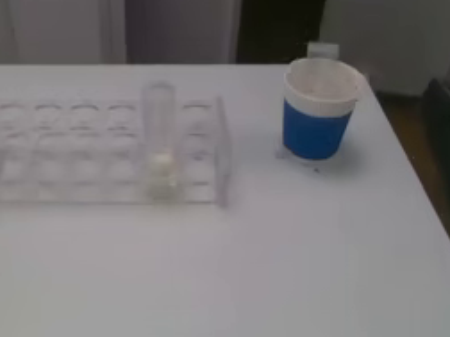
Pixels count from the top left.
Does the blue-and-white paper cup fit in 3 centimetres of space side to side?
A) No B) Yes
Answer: A
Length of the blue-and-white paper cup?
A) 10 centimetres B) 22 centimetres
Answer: A
